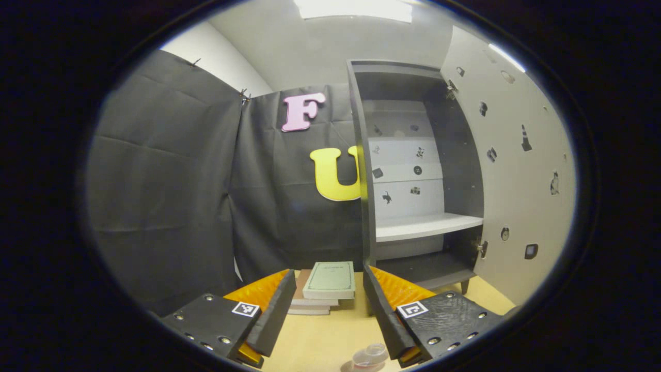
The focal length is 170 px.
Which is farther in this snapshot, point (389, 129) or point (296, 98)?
point (296, 98)

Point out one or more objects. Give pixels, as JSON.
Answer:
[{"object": "coaster", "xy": [347, 367]}]

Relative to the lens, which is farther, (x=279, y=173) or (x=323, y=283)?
(x=279, y=173)

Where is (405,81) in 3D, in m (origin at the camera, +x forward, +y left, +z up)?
(0.491, -0.317, 0.495)

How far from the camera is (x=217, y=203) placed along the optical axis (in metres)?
0.790

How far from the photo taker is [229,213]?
86.1cm

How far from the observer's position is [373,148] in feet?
2.327

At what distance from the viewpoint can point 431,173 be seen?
65.0 cm

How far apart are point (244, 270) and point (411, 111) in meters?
1.481

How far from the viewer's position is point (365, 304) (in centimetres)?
47.6

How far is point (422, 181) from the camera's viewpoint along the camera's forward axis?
65.6 cm

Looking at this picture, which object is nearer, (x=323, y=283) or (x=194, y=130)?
(x=323, y=283)

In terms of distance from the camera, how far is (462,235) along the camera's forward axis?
1.511ft

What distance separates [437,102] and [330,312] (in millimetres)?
1087

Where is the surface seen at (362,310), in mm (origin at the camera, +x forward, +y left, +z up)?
(442, -125, -517)

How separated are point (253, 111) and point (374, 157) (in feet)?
3.135

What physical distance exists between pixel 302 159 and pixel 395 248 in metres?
0.713

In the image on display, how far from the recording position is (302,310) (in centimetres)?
42.7
